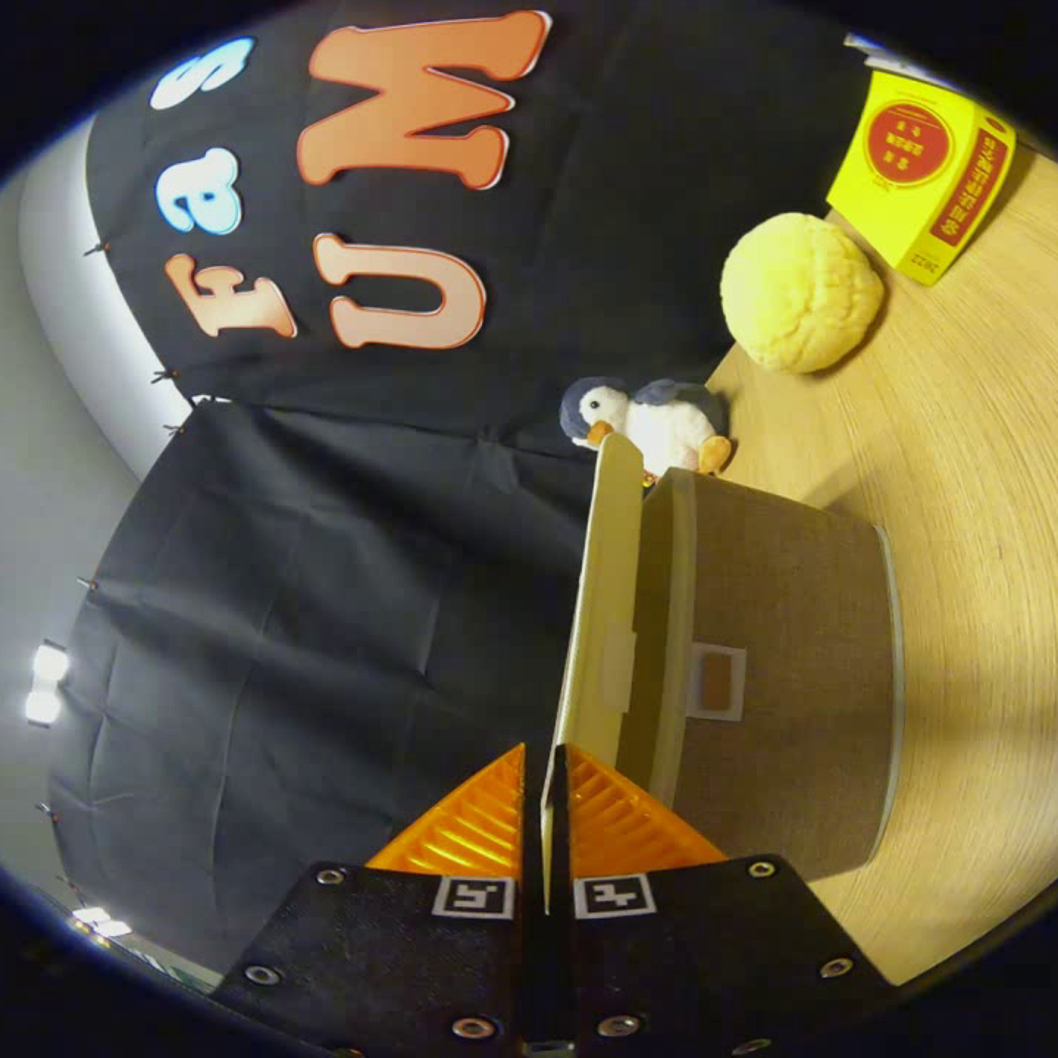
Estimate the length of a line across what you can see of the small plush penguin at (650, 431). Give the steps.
True span: about 19.3 cm
Opposite edges: (563, 429), (723, 433)
Span in the image = sqrt((723 - 563)^2 + (433 - 429)^2) = 160 px
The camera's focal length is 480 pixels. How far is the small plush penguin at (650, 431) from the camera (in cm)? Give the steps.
Distance from the camera = focal length * true span / span in the image = 480 * 19.3 / 160 = 57.9 cm
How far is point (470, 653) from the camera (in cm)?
90.0
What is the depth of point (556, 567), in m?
1.030
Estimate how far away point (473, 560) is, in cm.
101.2
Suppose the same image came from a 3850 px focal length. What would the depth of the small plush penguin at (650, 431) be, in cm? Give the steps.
Distance from the camera = focal length * true span / span in the image = 3850 * 19.3 / 160 = 464.4 cm
